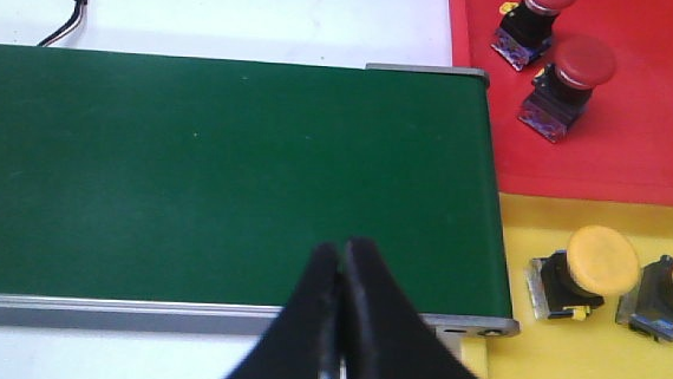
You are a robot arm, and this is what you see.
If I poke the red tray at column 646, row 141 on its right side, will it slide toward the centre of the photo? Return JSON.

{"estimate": "yes"}

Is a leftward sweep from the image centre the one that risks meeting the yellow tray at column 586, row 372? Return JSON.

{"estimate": "no"}

